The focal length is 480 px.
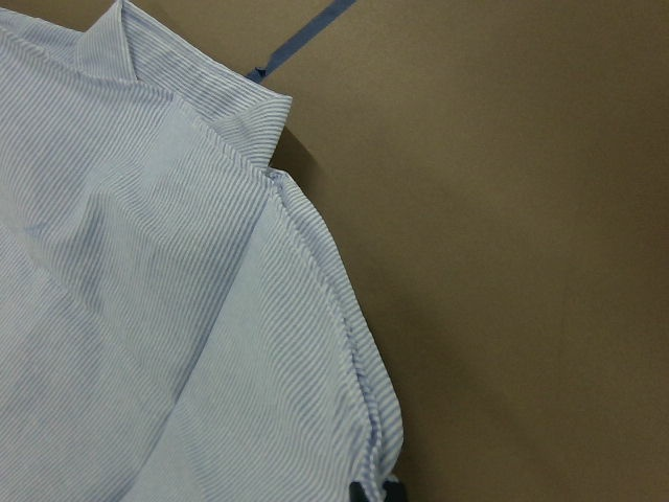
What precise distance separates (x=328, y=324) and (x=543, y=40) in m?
0.199

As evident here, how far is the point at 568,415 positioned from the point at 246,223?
184 millimetres

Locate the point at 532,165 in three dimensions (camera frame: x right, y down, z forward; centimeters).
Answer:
(10.5, -4.5, 25.7)

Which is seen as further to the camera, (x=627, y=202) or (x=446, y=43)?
(x=446, y=43)

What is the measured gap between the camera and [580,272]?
245 millimetres

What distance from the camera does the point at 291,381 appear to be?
210 millimetres

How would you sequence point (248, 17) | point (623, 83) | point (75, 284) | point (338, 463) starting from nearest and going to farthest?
point (338, 463) < point (623, 83) < point (75, 284) < point (248, 17)

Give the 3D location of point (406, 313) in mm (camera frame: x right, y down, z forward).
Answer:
(38, 34, 259)

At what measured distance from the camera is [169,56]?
0.290 meters

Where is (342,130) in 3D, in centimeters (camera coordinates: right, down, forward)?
(0.4, -6.9, 27.8)

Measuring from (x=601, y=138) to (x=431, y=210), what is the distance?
0.095 metres

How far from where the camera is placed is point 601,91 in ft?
0.841

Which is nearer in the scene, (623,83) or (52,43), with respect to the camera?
(623,83)

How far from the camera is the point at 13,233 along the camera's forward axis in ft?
0.974

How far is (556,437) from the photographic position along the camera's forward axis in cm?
23.6

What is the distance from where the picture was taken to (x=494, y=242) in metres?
0.255

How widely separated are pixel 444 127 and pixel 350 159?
0.181 feet

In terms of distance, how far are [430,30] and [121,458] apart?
0.297m

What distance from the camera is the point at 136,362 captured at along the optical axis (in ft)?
0.876

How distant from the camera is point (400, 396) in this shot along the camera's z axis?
0.253m

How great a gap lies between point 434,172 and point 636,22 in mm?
133

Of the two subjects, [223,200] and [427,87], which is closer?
[223,200]

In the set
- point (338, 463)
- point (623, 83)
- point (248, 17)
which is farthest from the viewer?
point (248, 17)
